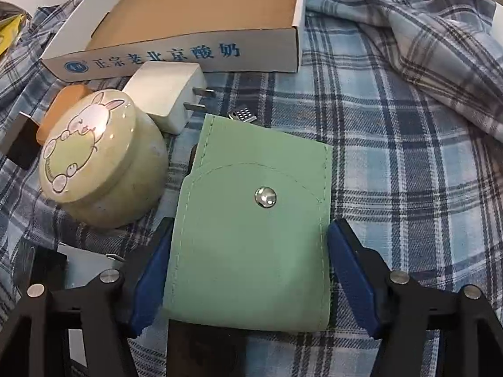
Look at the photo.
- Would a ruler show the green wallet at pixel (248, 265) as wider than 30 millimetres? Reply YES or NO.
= YES
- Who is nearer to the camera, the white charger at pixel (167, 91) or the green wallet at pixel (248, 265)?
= green wallet
